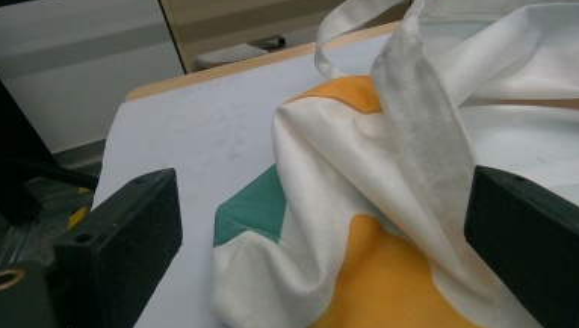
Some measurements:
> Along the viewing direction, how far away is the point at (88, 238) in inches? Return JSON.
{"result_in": 2.5}
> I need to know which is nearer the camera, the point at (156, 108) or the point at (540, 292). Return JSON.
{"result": "point at (540, 292)"}
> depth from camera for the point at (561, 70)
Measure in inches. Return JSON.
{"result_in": 10.1}
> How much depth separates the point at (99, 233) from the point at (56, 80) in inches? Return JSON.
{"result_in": 45.4}
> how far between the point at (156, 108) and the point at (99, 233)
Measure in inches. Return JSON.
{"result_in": 13.8}
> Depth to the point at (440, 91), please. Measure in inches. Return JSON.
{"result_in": 5.9}
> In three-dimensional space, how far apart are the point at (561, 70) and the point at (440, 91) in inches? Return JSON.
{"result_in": 7.3}
